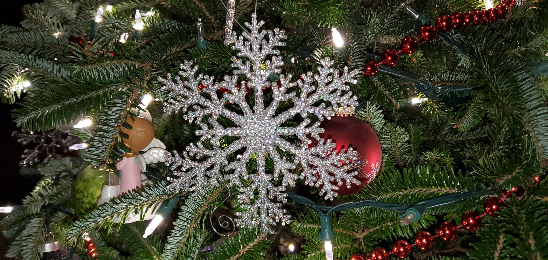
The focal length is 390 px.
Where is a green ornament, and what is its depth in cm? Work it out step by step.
Location: (87, 190)
Edges: (79, 216), (94, 169)
Size in pixels = √((94 − 79)² + (216 − 169)²) = 49 px
Actual size ≈ 4.3 cm
Depth = focal length × actual size ÷ size in pixels = 390 × 4.3 ÷ 49 = 34.2 cm
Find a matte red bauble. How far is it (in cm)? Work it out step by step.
Location: (359, 143)
Edges: (338, 116), (370, 182)
Size in pixels = √((370 − 338)² + (182 − 116)²) = 73 px
Actual size ≈ 5.2 cm
Depth = focal length × actual size ÷ size in pixels = 390 × 5.2 ÷ 73 = 27.8 cm
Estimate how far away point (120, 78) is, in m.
0.28
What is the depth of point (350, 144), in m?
0.27
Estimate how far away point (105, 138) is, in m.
0.26
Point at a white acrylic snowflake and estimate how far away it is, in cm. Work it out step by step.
Location: (260, 127)
Edges: (158, 79), (355, 172)
Size in pixels = √((355 − 158)² + (172 − 79)²) = 218 px
Actual size ≈ 14.8 cm
Depth = focal length × actual size ÷ size in pixels = 390 × 14.8 ÷ 218 = 26.5 cm
